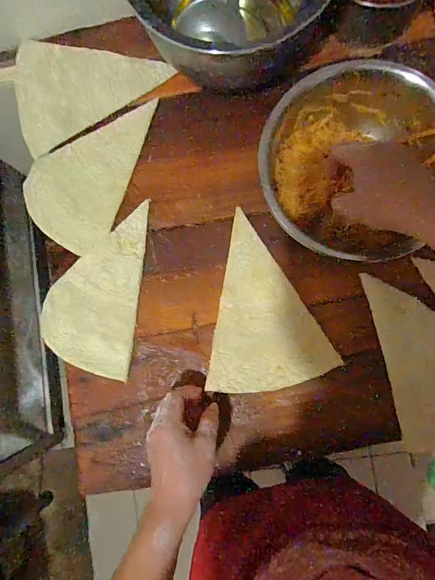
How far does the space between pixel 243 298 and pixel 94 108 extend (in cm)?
37.6

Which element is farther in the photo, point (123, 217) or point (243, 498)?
point (123, 217)

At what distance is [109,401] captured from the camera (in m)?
0.509

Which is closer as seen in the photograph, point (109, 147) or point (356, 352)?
point (356, 352)

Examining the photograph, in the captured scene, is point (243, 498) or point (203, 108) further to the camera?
point (203, 108)

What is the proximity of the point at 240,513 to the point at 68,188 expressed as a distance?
19.94 inches

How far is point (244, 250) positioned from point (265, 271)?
43mm

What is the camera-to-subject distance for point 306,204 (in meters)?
0.454

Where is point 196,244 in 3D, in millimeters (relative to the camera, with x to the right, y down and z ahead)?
(-31, -66, 525)

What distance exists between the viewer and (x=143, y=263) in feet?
1.709

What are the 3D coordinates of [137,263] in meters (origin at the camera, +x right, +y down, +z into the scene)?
(-0.115, -0.038, 0.520)

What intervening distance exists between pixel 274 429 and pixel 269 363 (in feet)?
0.291

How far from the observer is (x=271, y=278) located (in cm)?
50.7

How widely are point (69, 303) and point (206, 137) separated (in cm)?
31.7

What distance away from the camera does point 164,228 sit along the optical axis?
529mm

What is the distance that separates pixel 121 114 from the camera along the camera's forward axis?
539 mm

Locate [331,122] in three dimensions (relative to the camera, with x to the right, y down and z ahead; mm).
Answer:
(157, -230, 499)

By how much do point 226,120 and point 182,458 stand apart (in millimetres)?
453

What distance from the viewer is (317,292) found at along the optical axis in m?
0.502

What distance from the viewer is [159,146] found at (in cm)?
54.0

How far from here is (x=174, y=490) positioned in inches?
14.55
